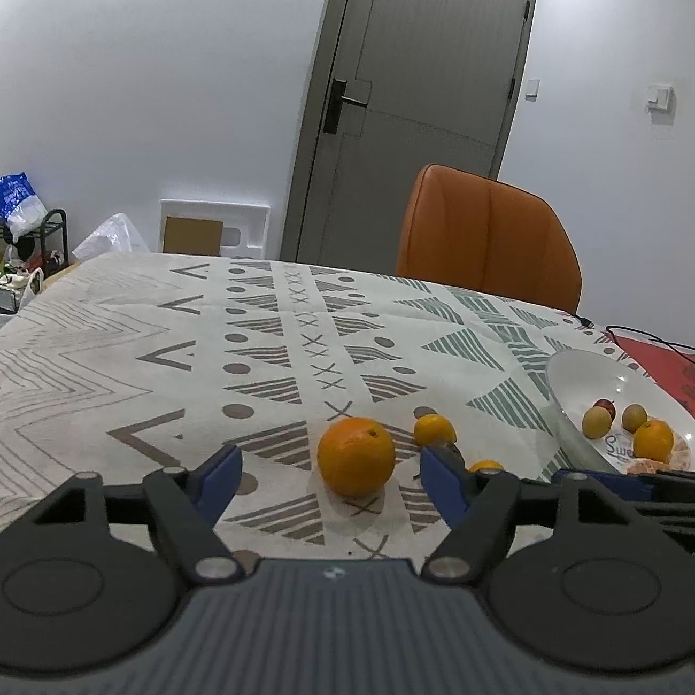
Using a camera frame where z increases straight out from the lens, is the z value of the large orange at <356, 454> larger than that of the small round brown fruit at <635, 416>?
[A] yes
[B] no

B

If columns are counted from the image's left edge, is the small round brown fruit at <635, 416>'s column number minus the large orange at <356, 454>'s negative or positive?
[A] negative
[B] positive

B

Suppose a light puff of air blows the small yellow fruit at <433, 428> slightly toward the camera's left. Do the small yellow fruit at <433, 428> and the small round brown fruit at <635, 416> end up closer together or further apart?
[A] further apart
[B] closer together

A

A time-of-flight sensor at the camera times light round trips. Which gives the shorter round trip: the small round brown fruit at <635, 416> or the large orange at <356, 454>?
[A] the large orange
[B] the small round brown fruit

A

